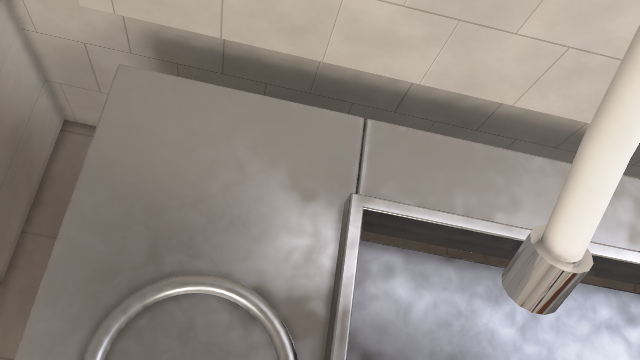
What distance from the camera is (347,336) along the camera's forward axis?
1.261 m

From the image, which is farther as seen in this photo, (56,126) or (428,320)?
(56,126)

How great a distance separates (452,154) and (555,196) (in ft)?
1.062

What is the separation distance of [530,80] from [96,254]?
48.94 inches

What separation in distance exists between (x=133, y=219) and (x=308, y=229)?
1.416ft

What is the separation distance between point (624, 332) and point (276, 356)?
101.1cm

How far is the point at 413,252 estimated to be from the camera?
5.077ft

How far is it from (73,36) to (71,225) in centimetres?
75.3

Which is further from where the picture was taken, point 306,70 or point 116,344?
point 306,70

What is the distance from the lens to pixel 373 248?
1530 mm

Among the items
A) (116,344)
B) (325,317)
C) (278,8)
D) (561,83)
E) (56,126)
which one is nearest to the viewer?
(116,344)

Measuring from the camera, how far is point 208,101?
4.946ft

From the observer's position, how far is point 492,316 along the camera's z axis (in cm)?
151.7

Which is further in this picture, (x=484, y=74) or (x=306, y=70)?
(x=306, y=70)

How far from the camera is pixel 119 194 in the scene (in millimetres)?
1361

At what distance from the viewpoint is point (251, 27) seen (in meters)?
1.528

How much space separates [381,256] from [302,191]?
29.0 centimetres

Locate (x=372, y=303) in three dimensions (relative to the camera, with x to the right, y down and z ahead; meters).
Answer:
(0.140, 0.328, 1.469)

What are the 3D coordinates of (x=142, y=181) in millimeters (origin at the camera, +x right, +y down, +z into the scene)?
(-445, 4, 1385)

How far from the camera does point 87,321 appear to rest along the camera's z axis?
4.054ft

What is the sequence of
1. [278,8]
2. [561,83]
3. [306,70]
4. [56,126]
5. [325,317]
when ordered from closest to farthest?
[325,317], [278,8], [561,83], [306,70], [56,126]

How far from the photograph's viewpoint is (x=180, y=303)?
1288 millimetres

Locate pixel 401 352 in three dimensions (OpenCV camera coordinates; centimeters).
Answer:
(21.1, 44.7, 143.2)
